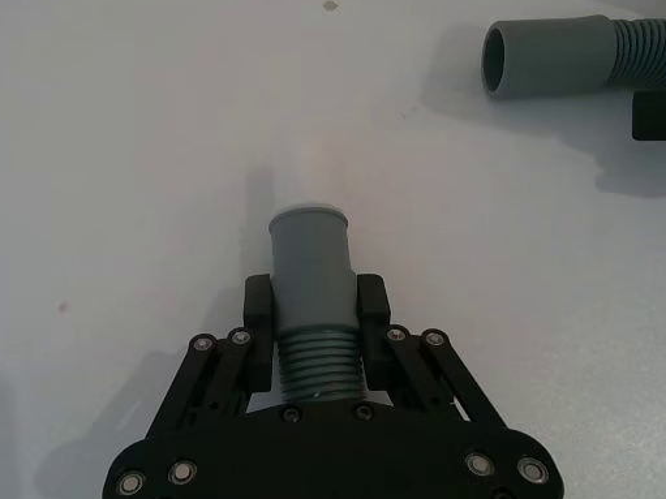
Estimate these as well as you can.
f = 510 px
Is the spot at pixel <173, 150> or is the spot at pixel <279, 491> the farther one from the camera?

spot at pixel <173, 150>

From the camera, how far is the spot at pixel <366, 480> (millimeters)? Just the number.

102

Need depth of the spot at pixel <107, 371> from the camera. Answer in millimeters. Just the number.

173

